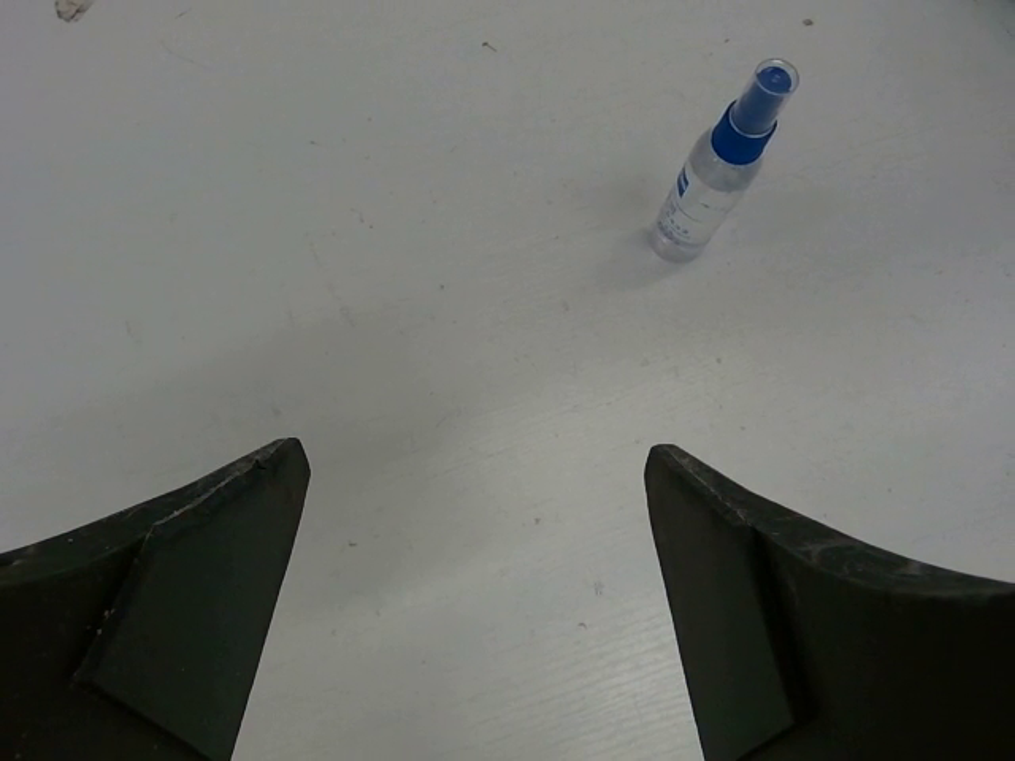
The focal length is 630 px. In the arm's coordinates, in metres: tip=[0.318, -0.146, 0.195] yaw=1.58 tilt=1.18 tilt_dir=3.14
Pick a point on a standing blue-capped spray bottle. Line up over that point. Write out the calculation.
Standing blue-capped spray bottle: at (714, 172)
Spot straight below the gripper: (475, 518)
Gap right in the image ~ 0.104 m
Gap up in the image ~ 0.144 m
Image right, in the arm's axes = (cos(yaw), sin(yaw)) = (cos(1.58), sin(1.58)) = (-0.009, 1.000)
Image up, in the arm's axes = (-sin(yaw), cos(yaw)) = (-1.000, -0.009)
Move = gap right * image right + gap up * image up = 0.104 * (-0.009, 1.000) + 0.144 * (-1.000, -0.009) = (-0.145, 0.103) m
New position = tip + move = (0.318, -0.146) + (-0.145, 0.103) = (0.173, -0.043) m
Length of the move = sqrt((-0.145)**2 + 0.103**2) = 0.178 m
Lined up before the move (within 0.02 m)? 0.178 >= 0.02, so no
